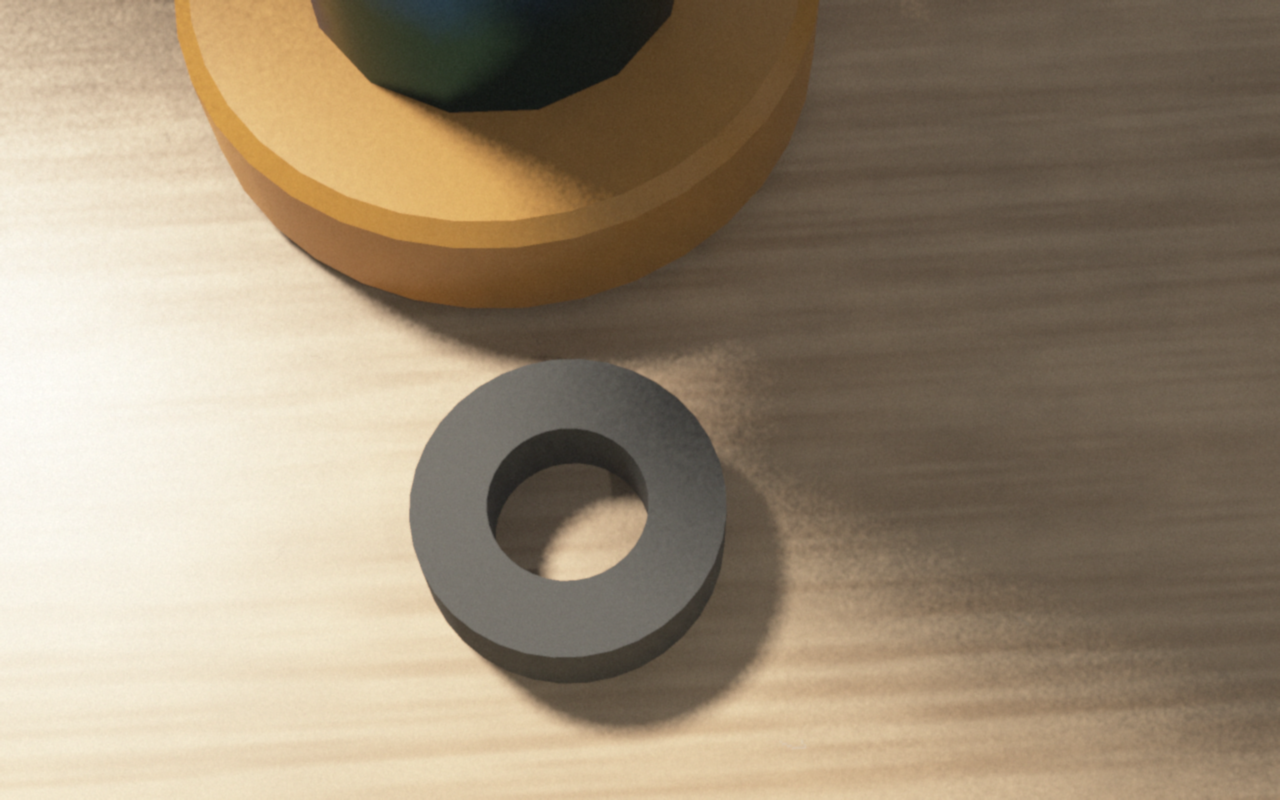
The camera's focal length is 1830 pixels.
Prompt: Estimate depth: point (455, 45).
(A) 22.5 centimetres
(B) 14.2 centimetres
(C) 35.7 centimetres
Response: C

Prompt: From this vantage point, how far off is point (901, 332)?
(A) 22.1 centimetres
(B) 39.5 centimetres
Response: B

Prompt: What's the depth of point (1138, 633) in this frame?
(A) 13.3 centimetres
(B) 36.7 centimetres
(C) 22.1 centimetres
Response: B

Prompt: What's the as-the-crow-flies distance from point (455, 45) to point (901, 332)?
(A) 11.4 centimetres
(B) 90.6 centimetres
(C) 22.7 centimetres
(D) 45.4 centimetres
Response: A

